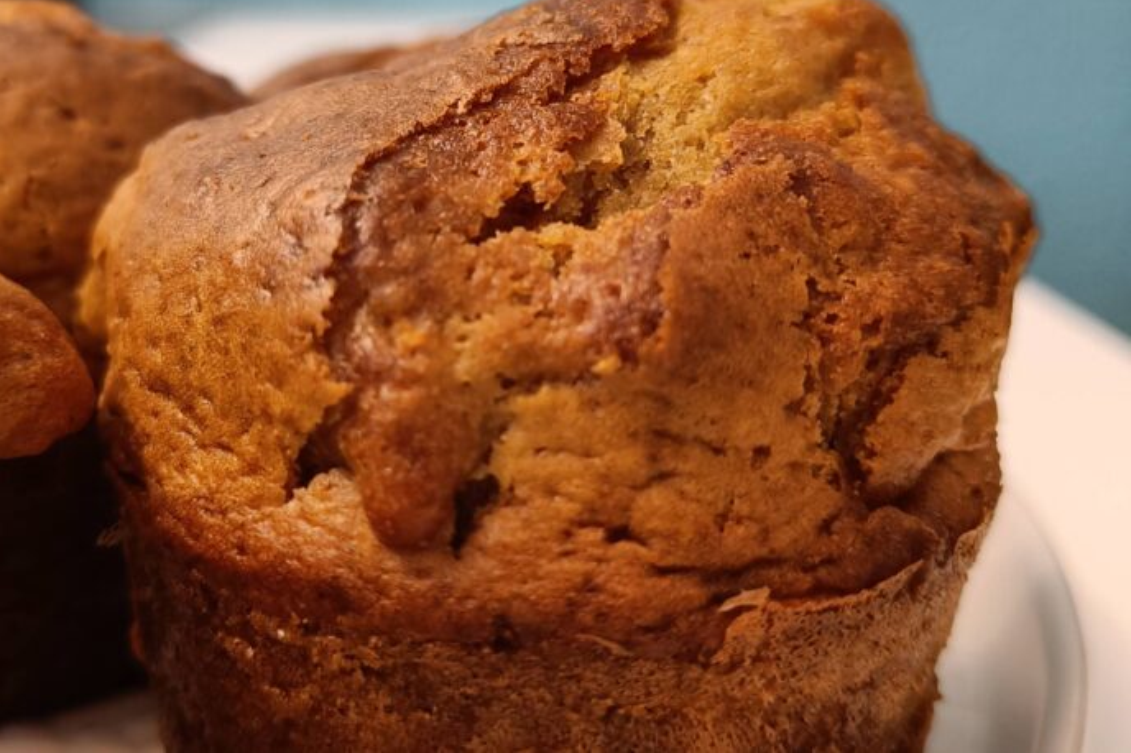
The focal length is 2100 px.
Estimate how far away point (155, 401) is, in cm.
17.4
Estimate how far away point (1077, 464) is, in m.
0.230
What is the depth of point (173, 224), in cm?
17.5
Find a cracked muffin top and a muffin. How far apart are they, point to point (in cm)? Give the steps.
Cracked muffin top: at (569, 319), depth: about 15.6 cm
Muffin: at (32, 221), depth: about 19.8 cm
Difference across the image: about 4.9 cm
Depth difference = 19.8 - 15.6 = 4.2 cm
Distance = sqrt(difference across the image^2 + depth difference^2) = sqrt(4.9^2 + 4.2^2) = 6.5 cm
